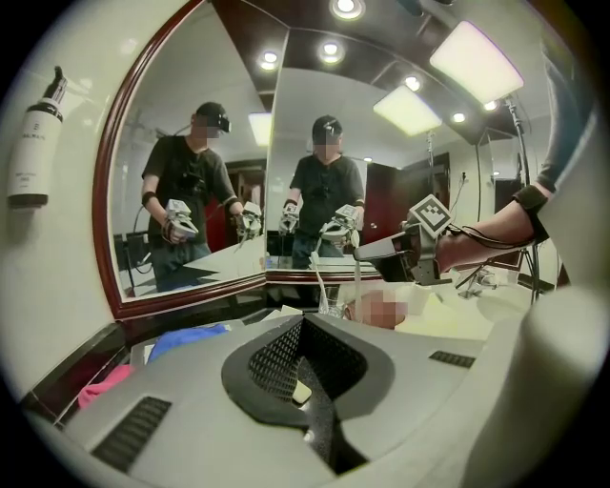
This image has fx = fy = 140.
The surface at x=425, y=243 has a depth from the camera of 20 cm.
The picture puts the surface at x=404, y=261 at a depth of 24 cm.
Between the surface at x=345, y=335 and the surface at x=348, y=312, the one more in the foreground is the surface at x=345, y=335.
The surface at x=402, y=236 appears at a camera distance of 23 cm.
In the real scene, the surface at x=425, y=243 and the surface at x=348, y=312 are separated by 31 cm, point to point.
